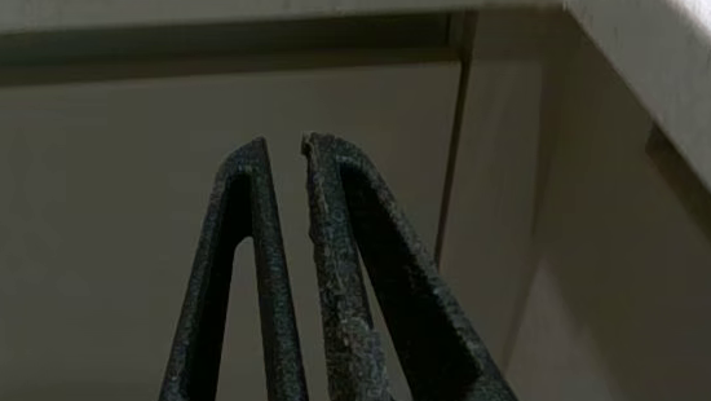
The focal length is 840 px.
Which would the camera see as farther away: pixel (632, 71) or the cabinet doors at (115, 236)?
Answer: It's the cabinet doors at (115, 236).
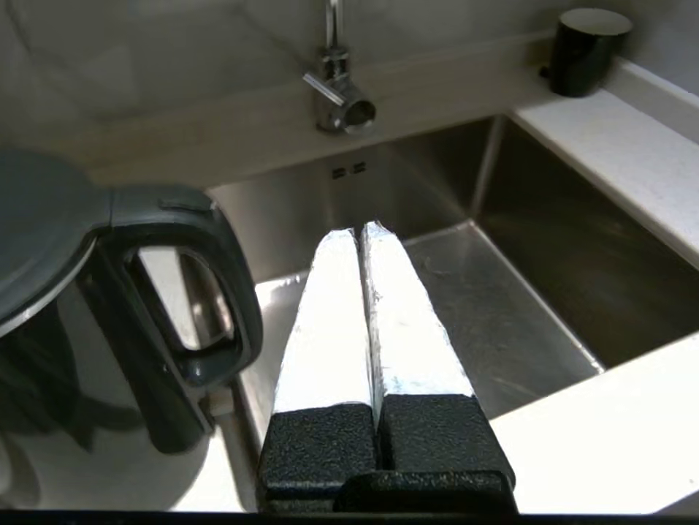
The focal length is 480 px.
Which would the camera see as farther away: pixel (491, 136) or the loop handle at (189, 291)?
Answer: It's pixel (491, 136).
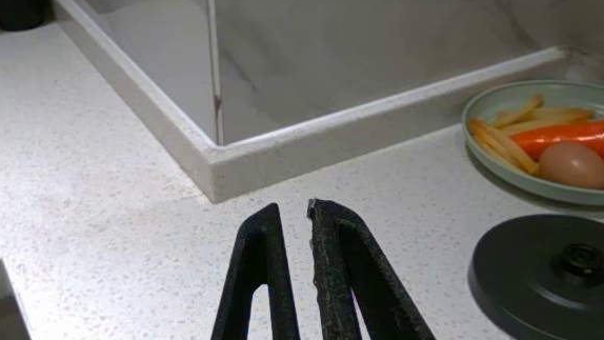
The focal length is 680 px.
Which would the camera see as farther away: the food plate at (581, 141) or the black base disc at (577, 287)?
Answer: It's the food plate.
